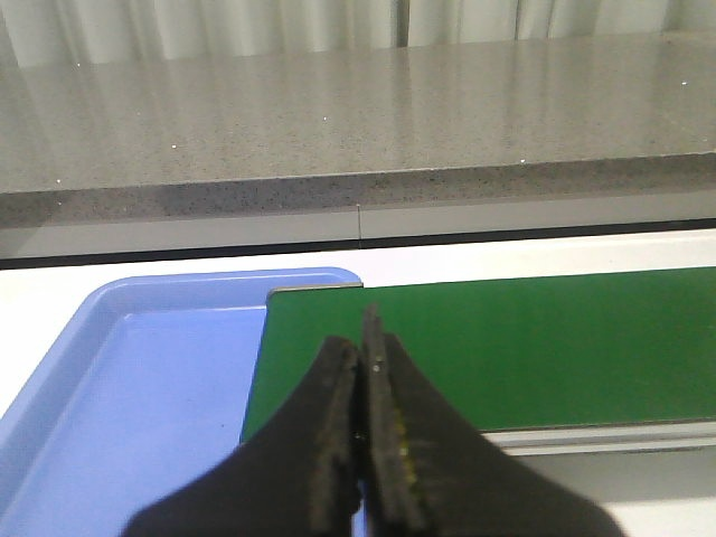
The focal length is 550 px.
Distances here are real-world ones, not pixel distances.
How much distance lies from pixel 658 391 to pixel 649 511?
0.08 m

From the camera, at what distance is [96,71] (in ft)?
3.48

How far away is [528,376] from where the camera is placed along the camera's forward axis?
1.151 ft

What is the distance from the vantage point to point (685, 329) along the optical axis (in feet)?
1.24

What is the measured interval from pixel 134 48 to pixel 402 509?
123.3 centimetres

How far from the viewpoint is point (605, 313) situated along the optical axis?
399 millimetres

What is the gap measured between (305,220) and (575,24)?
0.84m

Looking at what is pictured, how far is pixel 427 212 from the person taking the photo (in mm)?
616

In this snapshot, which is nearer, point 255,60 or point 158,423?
point 158,423

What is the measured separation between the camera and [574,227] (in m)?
0.63

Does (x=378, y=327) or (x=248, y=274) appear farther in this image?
(x=248, y=274)

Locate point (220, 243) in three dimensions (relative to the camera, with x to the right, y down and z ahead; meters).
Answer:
(-0.158, 0.000, 0.630)

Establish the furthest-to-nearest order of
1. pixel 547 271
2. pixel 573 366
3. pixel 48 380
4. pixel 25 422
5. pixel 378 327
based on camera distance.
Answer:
pixel 547 271 > pixel 48 380 > pixel 25 422 > pixel 573 366 > pixel 378 327

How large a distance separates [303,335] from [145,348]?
0.18 meters

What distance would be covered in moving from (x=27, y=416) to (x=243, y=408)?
0.500ft

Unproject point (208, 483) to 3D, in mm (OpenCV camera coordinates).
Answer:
(-18, 29, 67)

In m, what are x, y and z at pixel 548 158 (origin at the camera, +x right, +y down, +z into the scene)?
(0.202, -0.091, 0.588)

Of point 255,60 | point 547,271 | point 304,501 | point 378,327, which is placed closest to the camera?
point 304,501

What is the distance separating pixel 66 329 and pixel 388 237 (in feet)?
1.10

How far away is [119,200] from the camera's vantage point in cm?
59.1

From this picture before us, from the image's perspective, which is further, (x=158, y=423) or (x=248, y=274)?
(x=248, y=274)

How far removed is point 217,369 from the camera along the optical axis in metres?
0.46

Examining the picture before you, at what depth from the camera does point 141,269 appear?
2.019ft
